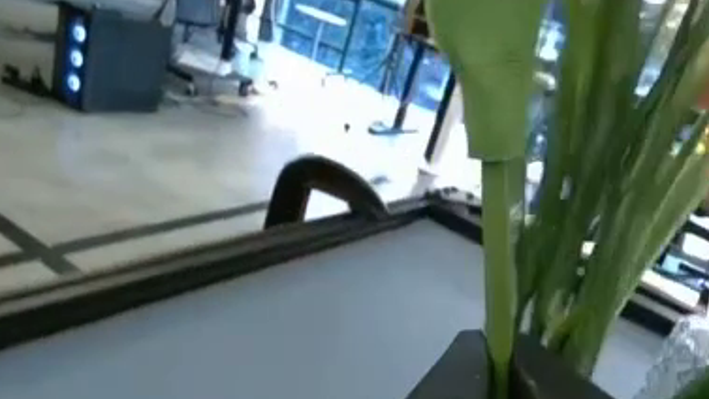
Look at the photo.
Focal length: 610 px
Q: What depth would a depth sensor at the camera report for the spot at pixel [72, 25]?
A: The depth is 302.6 centimeters.
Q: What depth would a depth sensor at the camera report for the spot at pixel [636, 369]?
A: The depth is 42.1 centimeters.
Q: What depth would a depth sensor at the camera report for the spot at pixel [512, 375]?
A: The depth is 8.6 centimeters.
